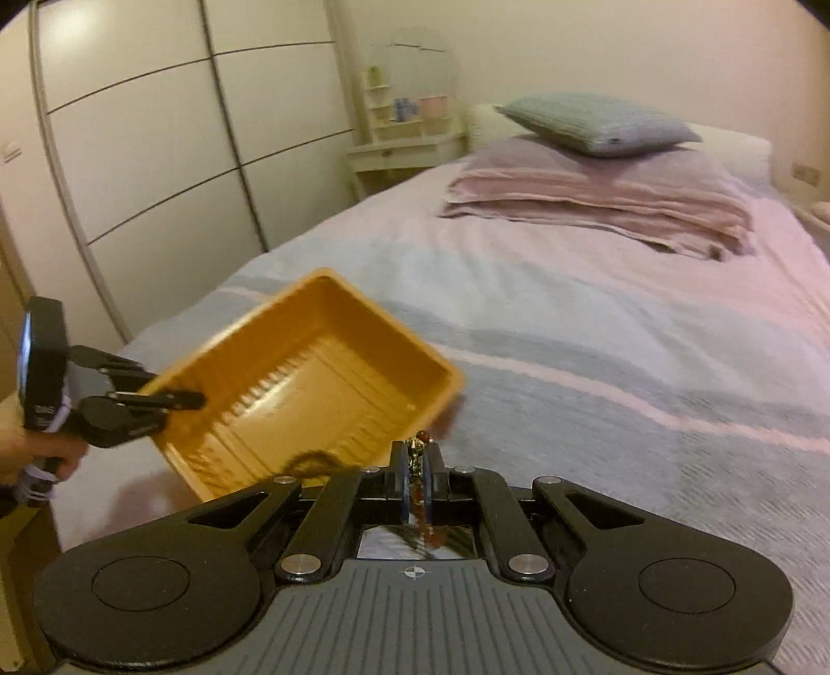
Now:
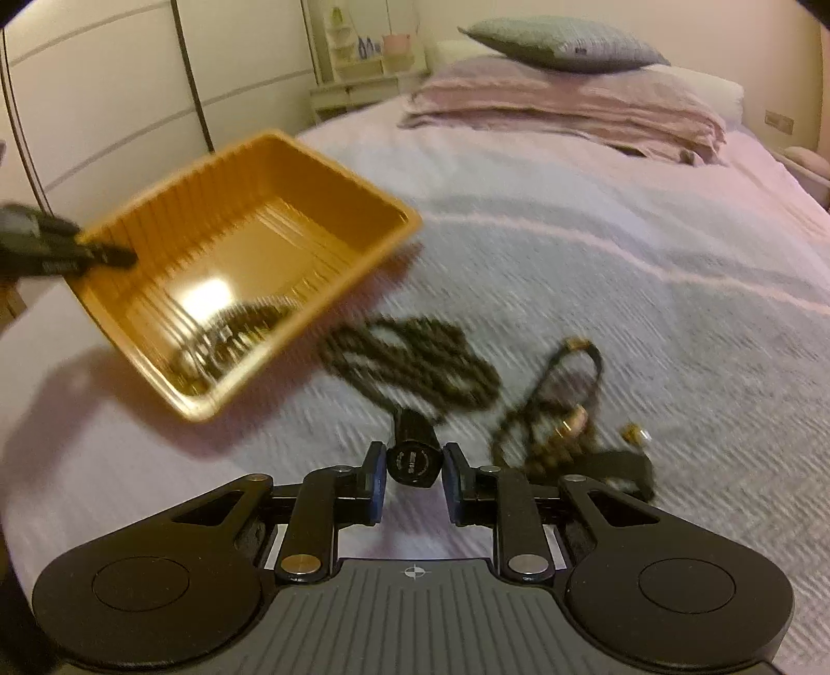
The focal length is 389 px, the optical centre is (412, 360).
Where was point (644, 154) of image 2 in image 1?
[674, 250]
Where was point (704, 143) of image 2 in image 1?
[733, 234]
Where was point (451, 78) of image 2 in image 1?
[489, 167]
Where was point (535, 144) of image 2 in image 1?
[570, 247]
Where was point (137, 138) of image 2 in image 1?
[180, 195]
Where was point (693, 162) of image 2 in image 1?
[721, 258]
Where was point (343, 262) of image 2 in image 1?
[394, 409]
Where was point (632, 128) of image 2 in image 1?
[664, 221]
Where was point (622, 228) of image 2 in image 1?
[644, 369]
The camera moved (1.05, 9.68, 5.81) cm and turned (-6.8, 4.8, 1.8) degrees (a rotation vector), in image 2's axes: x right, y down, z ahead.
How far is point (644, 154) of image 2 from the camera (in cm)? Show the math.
Same point in image 1: (674, 250)
Lens distortion: too large to triangulate
Depth ≈ 59.5 cm
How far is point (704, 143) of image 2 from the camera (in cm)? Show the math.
Same point in image 1: (733, 234)
Lens distortion: too large to triangulate
Depth ≈ 52.4 cm
